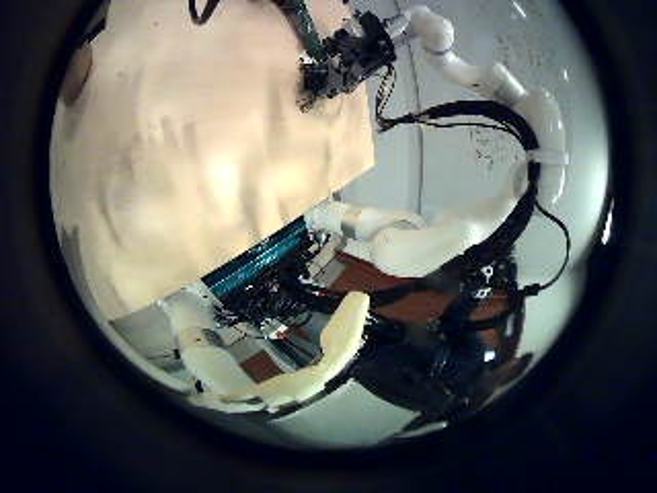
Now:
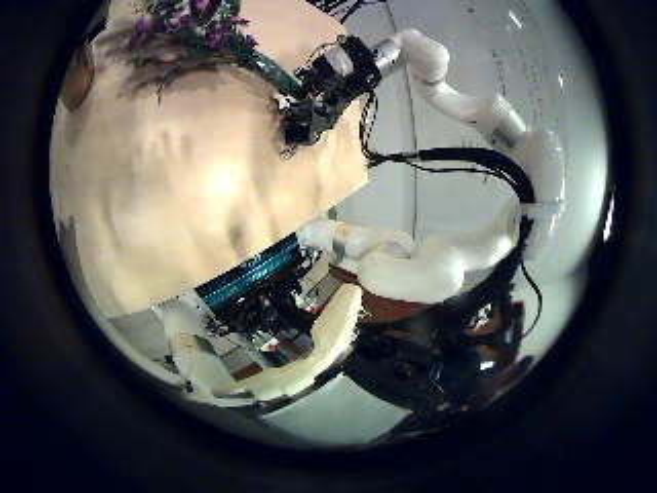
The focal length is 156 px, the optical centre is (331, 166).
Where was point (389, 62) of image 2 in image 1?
[400, 34]
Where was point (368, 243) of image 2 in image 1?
[379, 223]
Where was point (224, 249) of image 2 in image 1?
[231, 234]
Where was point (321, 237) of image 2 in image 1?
[329, 220]
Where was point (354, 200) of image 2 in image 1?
[358, 184]
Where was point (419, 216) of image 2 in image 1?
[424, 200]
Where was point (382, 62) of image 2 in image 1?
[395, 34]
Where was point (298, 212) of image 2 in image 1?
[306, 194]
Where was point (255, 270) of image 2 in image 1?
[263, 255]
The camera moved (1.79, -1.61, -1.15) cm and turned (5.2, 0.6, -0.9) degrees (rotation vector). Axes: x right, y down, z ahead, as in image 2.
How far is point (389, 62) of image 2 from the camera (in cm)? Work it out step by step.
Same point in image 1: (400, 34)
Lens distortion: too large to triangulate
Estimated depth ≈ 27.2 cm
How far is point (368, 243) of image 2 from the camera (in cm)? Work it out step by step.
Same point in image 1: (379, 223)
Lens distortion: small
Without the rotation = (379, 223) rotated by (-5.2, -0.6, 0.9) degrees = (378, 240)
Parallax in x = 378 - 368 = 10 px
Pixels from centre = 378 - 331 = 47 px
Depth = (focal length · move right - pixels from centre · move ahead) / parallax = (156 · 1.79 - 47 · (-1.15)) / 10 = (279.24 - (-54.05)) / 10 = 333.29 / 10 = 33.3 cm
